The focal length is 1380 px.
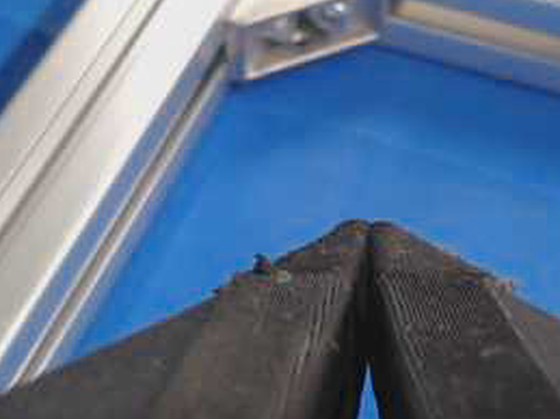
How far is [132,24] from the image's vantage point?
0.982 feet

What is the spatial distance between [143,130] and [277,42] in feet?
0.18

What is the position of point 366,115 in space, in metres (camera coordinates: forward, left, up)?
(0.317, -0.020, 0.022)

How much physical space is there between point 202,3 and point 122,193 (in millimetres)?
53

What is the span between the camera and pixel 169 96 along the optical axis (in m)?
0.28

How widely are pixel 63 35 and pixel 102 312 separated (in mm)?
59

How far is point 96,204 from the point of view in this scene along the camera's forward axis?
0.26m

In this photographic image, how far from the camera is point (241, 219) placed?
0.29 meters

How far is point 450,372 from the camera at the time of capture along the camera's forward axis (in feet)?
0.31

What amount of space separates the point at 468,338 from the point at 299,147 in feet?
0.68

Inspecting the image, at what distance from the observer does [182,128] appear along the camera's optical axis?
11.76 inches

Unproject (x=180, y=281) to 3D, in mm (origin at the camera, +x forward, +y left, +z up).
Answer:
(283, 20, -15)

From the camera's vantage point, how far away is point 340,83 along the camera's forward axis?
32.4cm

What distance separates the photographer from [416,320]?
10.9 centimetres

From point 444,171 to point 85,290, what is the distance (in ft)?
0.29

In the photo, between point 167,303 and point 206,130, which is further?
point 206,130

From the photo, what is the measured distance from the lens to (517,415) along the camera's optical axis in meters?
0.08

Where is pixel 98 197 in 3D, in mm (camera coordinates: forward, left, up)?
(259, 34, 2)
